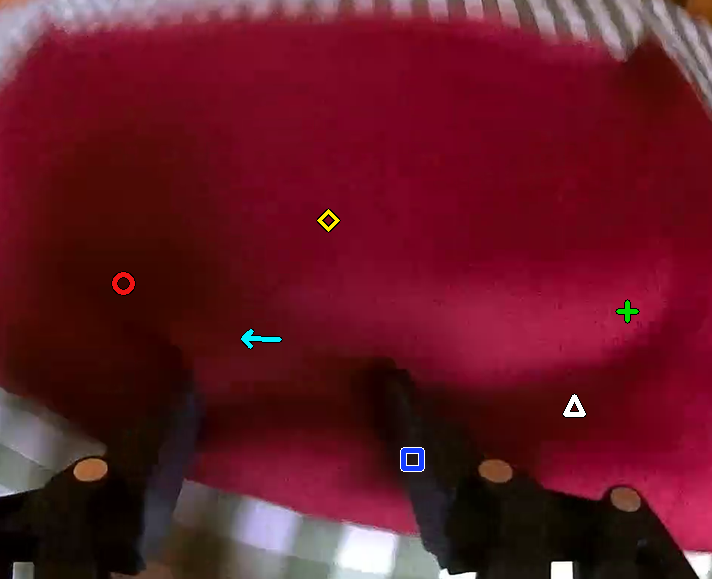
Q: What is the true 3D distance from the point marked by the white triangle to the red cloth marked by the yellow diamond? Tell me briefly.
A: Roughly 4.1 inches.
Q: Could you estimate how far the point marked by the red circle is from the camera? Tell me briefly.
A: 6.0 inches from the camera.
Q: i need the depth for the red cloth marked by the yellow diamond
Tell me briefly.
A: About 6.3 inches.
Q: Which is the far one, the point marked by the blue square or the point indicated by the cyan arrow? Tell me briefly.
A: The more distant is the point indicated by the cyan arrow.
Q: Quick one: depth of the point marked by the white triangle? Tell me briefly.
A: Roughly 5.1 inches from the viewpoint.
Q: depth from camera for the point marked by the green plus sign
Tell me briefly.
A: The point marked by the green plus sign sits about 5.6 inches away.
